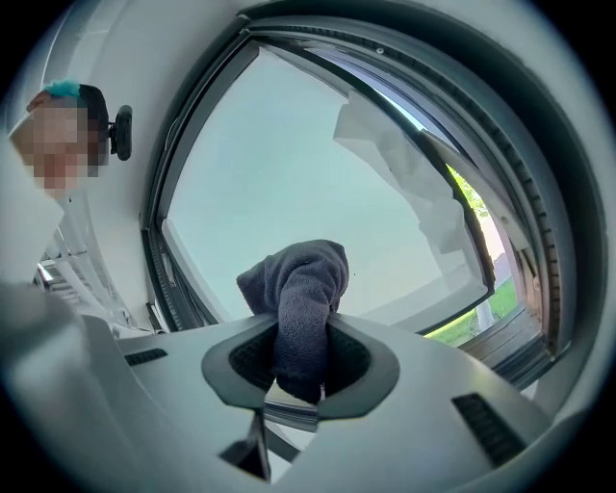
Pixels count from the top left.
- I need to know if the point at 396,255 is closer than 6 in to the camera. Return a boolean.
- False
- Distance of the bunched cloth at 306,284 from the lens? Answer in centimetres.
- The camera is 9.2 cm from the bunched cloth at 306,284.
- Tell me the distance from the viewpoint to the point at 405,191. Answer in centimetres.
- About 18.1 cm from the camera.
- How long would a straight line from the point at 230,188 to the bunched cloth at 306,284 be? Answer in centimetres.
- About 36.9 cm apart.
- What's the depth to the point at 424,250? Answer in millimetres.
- About 221 mm.
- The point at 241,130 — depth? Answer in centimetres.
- The point at 241,130 sits about 29.9 cm away.
